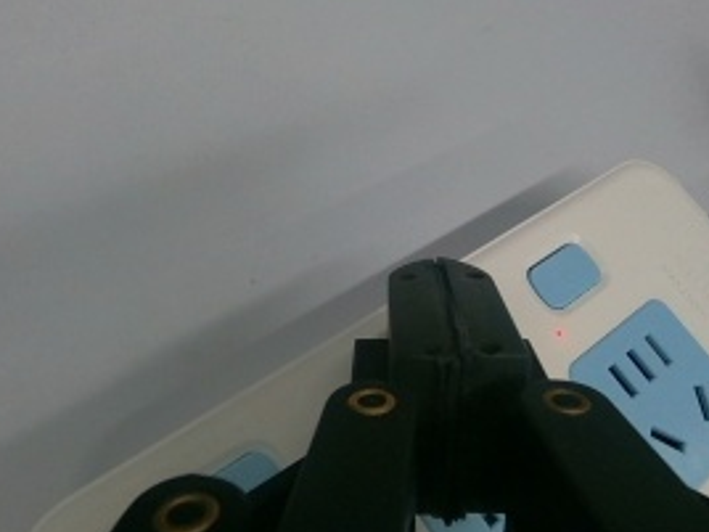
Before I do anything, I need to know how wide the small blue button is. Answer in millimetres. Just the number. -> 12
The tiny red light — depth in millimetres? Just the number. -> 122
From where this photo was taken, how far away is the small blue button in millimetres? Just the number. -> 129
